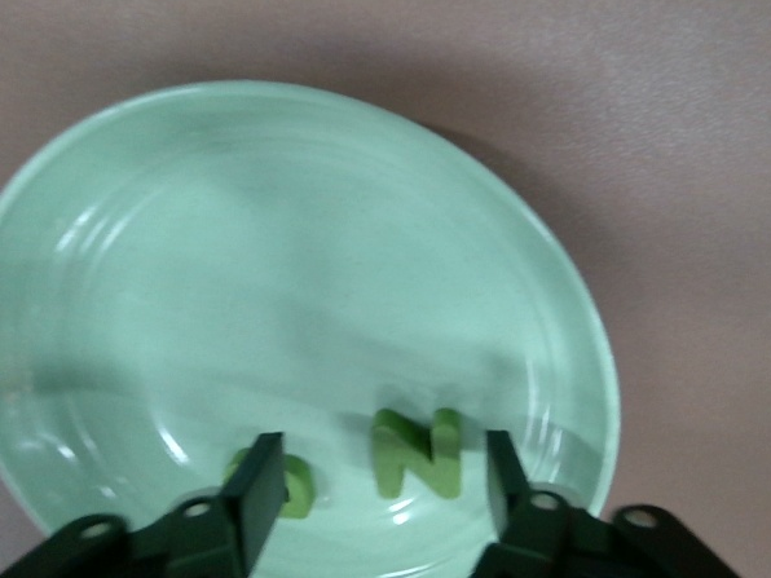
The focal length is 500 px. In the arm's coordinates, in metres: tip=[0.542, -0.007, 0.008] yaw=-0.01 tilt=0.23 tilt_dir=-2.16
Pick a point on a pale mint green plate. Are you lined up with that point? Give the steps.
Pale mint green plate: at (239, 260)
Spot straight below the gripper: (384, 447)
Error right in the image ≈ -0.045 m
Error up in the image ≈ 0.063 m
Image right, in the arm's axes = (cos(yaw), sin(yaw)) = (cos(-0.01), sin(-0.01)) = (1.000, -0.010)
Image up, in the arm's axes = (-sin(yaw), cos(yaw)) = (0.010, 1.000)
Move = error right * image right + error up * image up = -0.045 * (1.000, -0.010) + 0.063 * (0.010, 1.000) = (-0.044, 0.063) m
Goal = tip + move = (0.542, -0.007) + (-0.044, 0.063) = (0.498, 0.056) m
Length of the move = sqrt((-0.044)^2 + 0.063^2) = 0.077 m
Lined up (within 0.02 m)? 0.077 >= 0.02, so no
